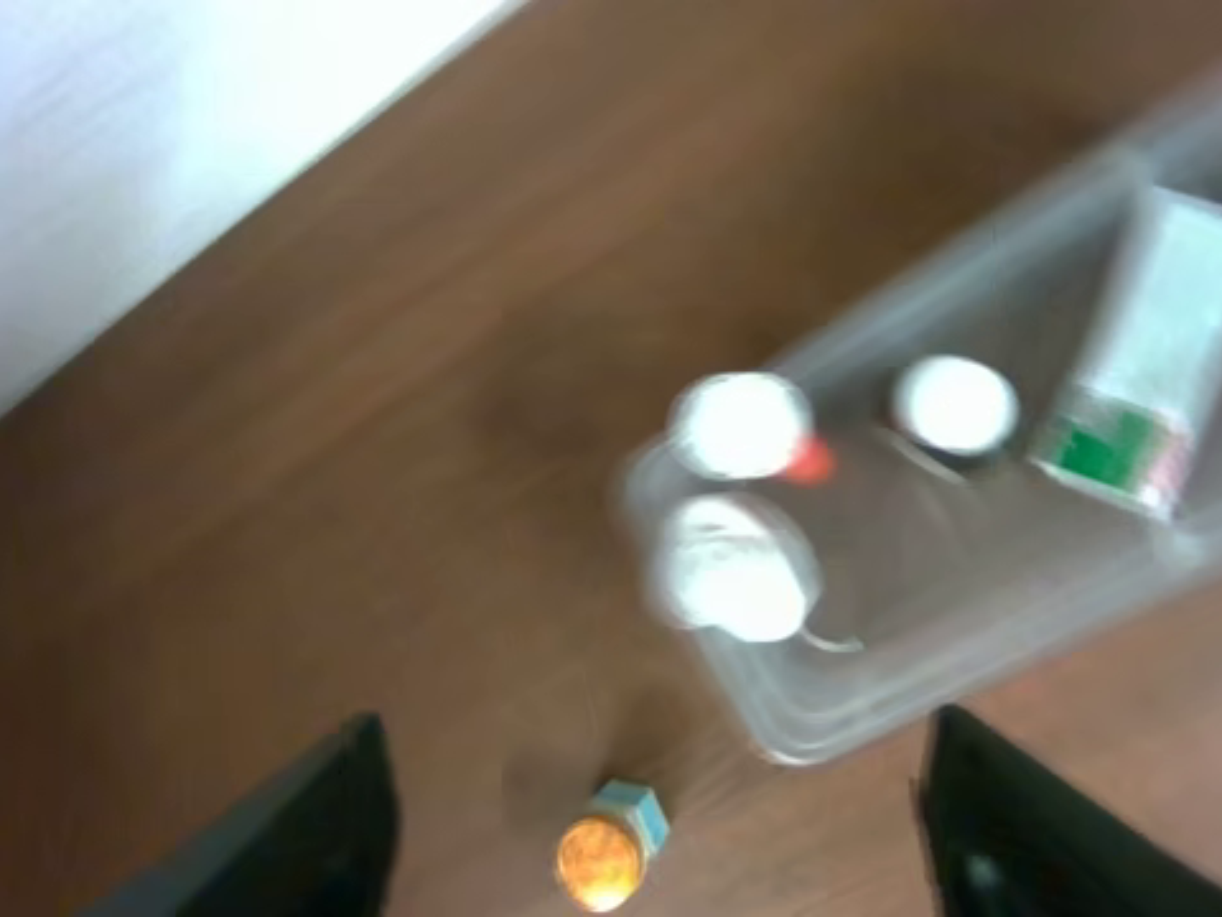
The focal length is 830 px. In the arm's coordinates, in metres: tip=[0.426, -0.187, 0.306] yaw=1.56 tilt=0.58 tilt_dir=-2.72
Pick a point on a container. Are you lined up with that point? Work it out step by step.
Container: pixel (978, 569)
Spot straight below the gripper: (837, 575)
Gap right in the image ~ 0.065 m
Gap up in the image ~ 0.005 m
Image right, in the arm's axes = (cos(yaw), sin(yaw)) = (cos(1.56), sin(1.56)) = (0.011, 1.000)
Image up, in the arm's axes = (-sin(yaw), cos(yaw)) = (-1.000, 0.011)
Move = gap right * image right + gap up * image up = 0.065 * (0.011, 1.000) + 0.005 * (-1.000, 0.011) = (-0.004, 0.065) m
New position = tip + move = (0.426, -0.187) + (-0.004, 0.065) = (0.422, -0.122) m
Length of the move = sqrt((-0.004)**2 + 0.065**2) = 0.065 m
Lined up (within 0.02 m)? 0.065 >= 0.02, so no
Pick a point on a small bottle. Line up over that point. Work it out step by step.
Small bottle: pixel (609, 844)
Spot straight below the gripper: (837, 575)
Gap right in the image ~ -0.098 m
Gap up in the image ~ -0.120 m
Image right, in the arm's axes = (cos(yaw), sin(yaw)) = (cos(1.56), sin(1.56)) = (0.011, 1.000)
Image up, in the arm's axes = (-sin(yaw), cos(yaw)) = (-1.000, 0.011)
Move = gap right * image right + gap up * image up = -0.098 * (0.011, 1.000) + (-0.120) * (-1.000, 0.011) = (0.119, -0.099) m
New position = tip + move = (0.426, -0.187) + (0.119, -0.099) = (0.545, -0.286) m
Length of the move = sqrt(0.119**2 + (-0.099)**2) = 0.155 m
Lined up already (within 0.02 m)? 0.155 >= 0.02, so no
